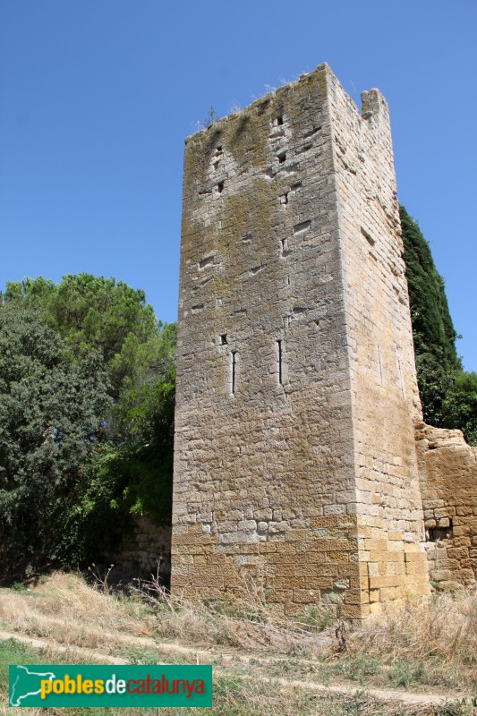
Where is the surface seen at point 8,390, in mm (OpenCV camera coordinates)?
(-5042, 716, 13062)

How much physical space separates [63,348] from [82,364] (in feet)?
4.16

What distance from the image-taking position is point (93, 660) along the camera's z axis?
5.55 m

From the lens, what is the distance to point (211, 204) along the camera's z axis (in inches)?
397

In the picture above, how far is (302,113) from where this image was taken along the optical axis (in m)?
9.17

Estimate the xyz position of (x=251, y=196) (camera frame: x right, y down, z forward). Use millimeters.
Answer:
(213, -2569, 9477)

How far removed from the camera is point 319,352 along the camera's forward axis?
25.8 ft

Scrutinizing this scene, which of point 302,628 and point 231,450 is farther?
point 231,450

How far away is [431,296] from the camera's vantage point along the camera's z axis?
565 inches

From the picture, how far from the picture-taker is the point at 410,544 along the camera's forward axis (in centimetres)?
817

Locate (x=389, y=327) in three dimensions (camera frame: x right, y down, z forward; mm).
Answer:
(2376, -485, 9359)

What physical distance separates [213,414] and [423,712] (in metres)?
5.21

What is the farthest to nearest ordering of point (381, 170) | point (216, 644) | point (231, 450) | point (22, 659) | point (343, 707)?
1. point (381, 170)
2. point (231, 450)
3. point (216, 644)
4. point (22, 659)
5. point (343, 707)

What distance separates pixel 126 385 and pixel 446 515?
10.5 metres

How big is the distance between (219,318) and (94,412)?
5.54 m

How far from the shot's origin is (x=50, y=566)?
12883 mm

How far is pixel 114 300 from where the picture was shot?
18844mm

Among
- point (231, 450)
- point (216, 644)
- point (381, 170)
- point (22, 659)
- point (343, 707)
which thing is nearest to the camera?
point (343, 707)

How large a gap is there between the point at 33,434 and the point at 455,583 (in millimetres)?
8381

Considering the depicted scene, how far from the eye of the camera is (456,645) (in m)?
5.61

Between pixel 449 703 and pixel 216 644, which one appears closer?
pixel 449 703

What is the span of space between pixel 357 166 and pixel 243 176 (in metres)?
1.82

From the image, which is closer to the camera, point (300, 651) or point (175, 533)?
point (300, 651)
